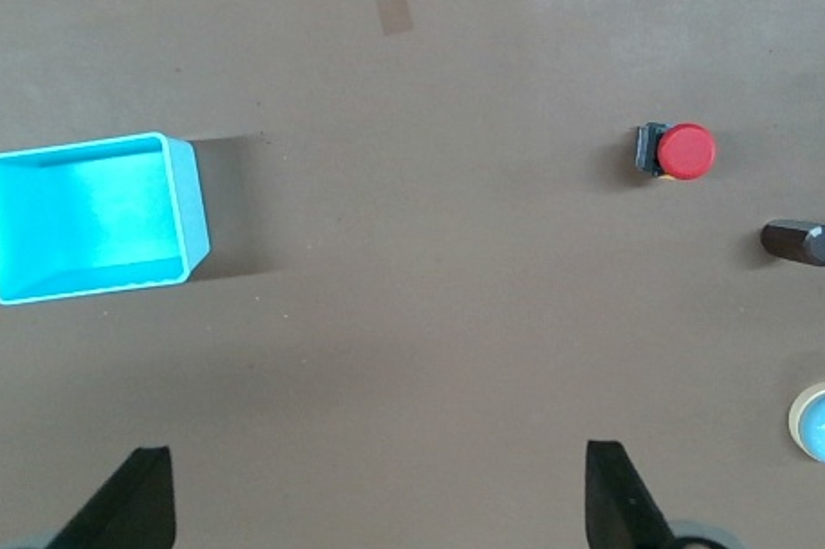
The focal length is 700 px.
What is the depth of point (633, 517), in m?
0.117
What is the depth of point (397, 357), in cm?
56.9
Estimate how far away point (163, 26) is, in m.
0.544
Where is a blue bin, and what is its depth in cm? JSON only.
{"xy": [90, 216], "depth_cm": 56.1}
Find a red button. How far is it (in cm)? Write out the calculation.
Pixel: (687, 148)
Opposite edges: (658, 151), (716, 151)
Size in the image = 716 − 658 = 58 px
Real size ≈ 4.0 cm
Distance from the camera = focal length × real size ÷ size in the image = 700 × 4.0 ÷ 58 = 48.3 cm
